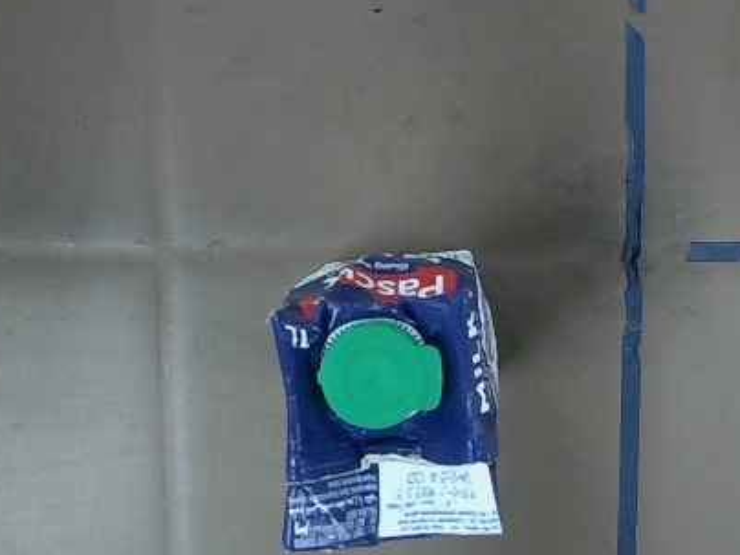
pixel (497, 206) distance from lens: 0.430m.
closest between pixel (469, 532) and pixel (237, 239): Pixel (469, 532).
pixel (105, 506) distance from viewpoint: 0.454m.
pixel (17, 132) depth from viewpoint: 0.443m.
camera range to pixel (684, 204): 0.424m.
pixel (301, 136) depth (from camera): 0.434m.
